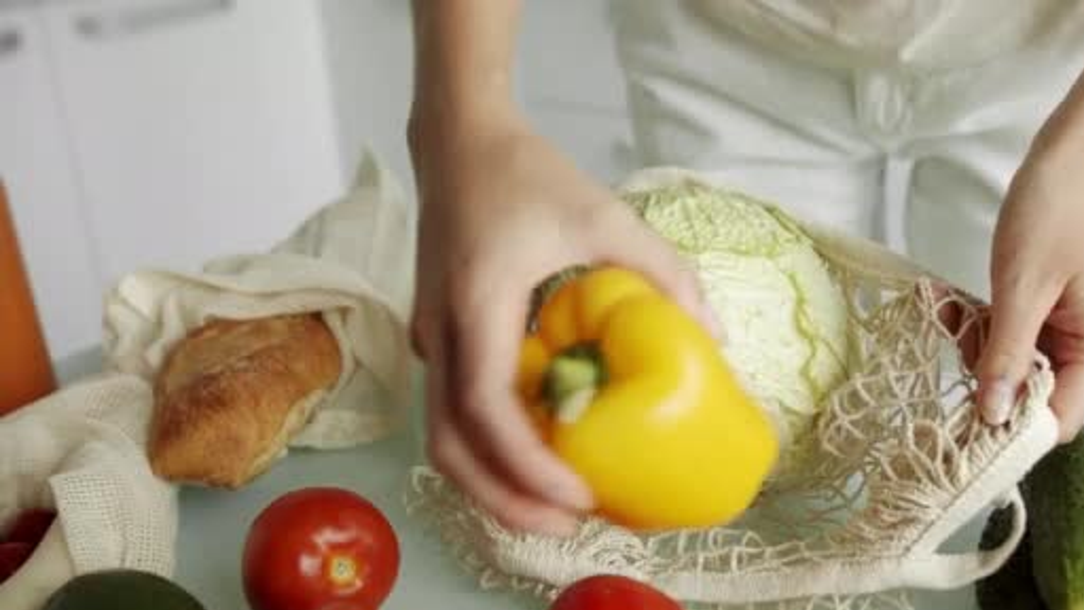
Find the true width of the red tomato at (318, 553). I need it in centimetres. Digits only. 7.4
Does a 10cm opening suffice to grasp the bread crust across its width? yes
From where this photo was taken, how far away is the green cabbage, in centimetres? Digits only. 90.1
Find the distance between the green cabbage at (761, 299) and the red tomato at (318, 553). I need it in centimetres. Digits only. 25.0
How long is the yellow bell pepper at (642, 405) from one end to the other, in centimetres? Digits only. 11.2
